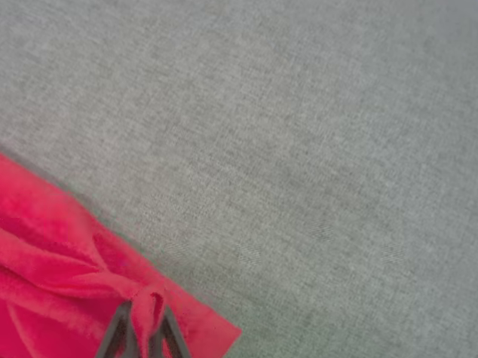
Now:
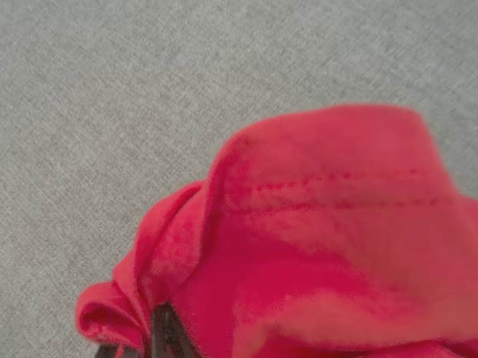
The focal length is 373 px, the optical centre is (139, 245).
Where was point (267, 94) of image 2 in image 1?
out of view
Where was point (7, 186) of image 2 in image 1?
out of view
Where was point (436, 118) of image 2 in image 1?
out of view
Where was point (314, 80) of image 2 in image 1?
out of view
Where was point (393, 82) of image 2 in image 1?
out of view
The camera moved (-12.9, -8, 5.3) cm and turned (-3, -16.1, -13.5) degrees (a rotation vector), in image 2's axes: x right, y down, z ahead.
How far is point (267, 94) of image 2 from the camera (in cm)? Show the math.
Same point in image 1: out of view, so can't triangulate
Estimated depth ≈ 15.1 cm
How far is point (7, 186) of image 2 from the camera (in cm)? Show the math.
Same point in image 1: out of view, so can't triangulate
Estimated depth ≈ 18.0 cm
